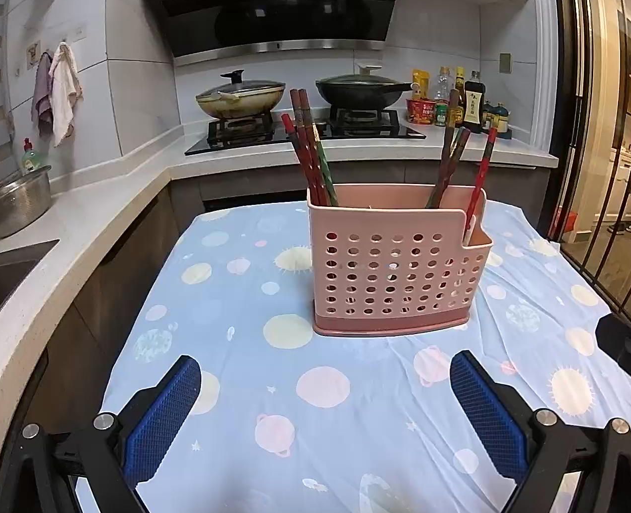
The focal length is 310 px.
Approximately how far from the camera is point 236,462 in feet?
0.66

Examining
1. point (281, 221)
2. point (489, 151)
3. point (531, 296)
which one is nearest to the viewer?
point (489, 151)

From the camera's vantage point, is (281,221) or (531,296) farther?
(281,221)

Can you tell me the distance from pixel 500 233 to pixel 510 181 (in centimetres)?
55.9

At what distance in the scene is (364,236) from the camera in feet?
0.84

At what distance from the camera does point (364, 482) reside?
186mm

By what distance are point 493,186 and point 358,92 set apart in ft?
1.80

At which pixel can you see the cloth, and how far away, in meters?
(322, 440), 0.220 meters

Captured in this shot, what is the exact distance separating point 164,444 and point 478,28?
1.76 metres

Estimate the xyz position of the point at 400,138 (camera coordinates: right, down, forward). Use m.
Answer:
(0.263, -0.370, 0.884)

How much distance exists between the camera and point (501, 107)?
3.277 feet

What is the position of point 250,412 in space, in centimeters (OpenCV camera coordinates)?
(-5.8, 13.8, 24.3)

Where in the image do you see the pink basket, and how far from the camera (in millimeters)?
[394,270], 274 millimeters

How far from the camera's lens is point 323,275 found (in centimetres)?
28.5

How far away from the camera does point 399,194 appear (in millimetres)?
298

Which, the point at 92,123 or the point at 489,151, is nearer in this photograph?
the point at 489,151

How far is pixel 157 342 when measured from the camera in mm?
309

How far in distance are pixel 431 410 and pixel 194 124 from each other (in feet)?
4.56

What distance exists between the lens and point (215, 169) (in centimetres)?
77.7
